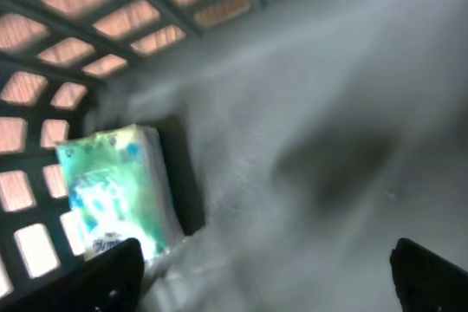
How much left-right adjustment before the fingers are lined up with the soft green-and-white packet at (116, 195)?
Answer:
For the soft green-and-white packet at (116, 195): 3.0 in to the left.
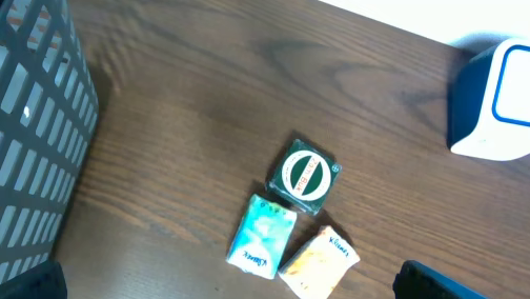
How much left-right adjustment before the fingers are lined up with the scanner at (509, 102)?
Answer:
For the scanner at (509, 102): 12.2 in to the right.
